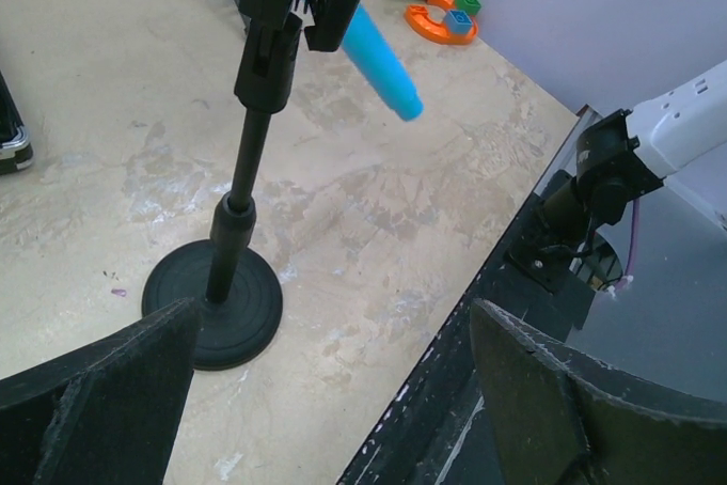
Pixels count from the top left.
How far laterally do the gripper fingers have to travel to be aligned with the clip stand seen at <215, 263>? It comes to 88 mm to the left.
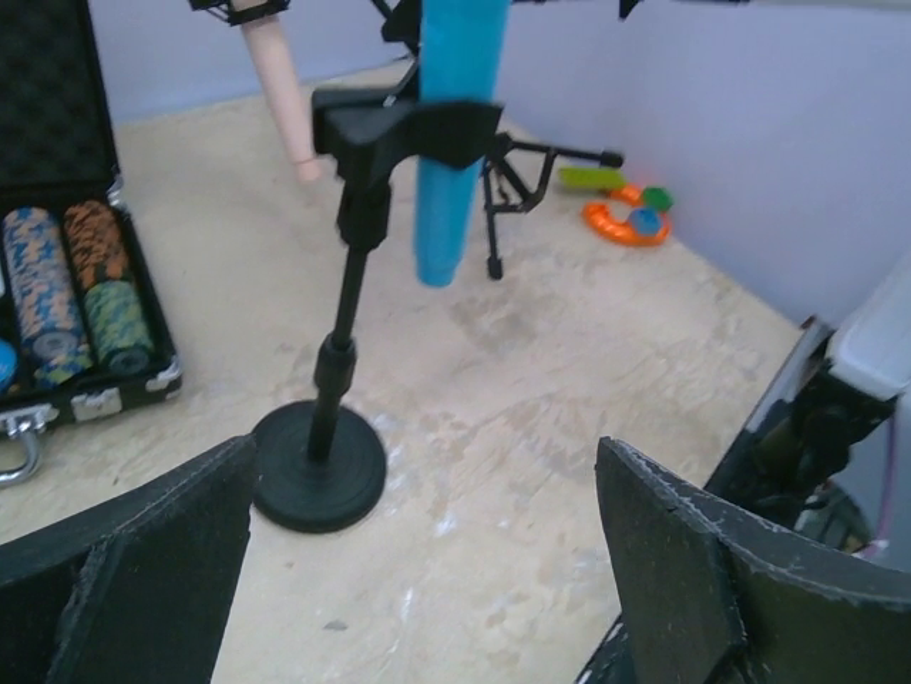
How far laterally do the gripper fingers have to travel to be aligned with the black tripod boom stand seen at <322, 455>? It comes to 92 mm to the left.
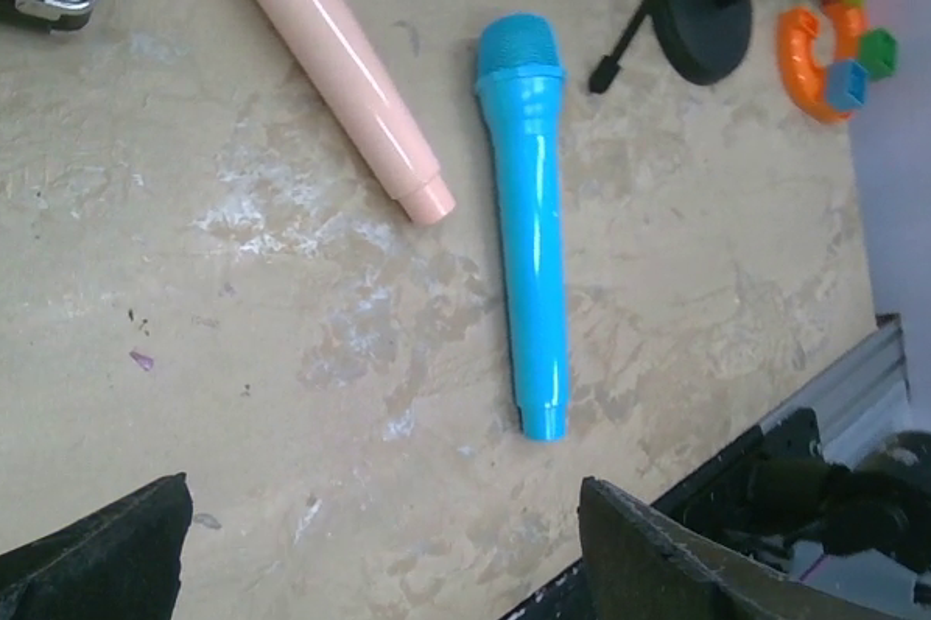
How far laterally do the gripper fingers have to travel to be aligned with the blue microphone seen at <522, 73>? It comes to 62 mm to the right.
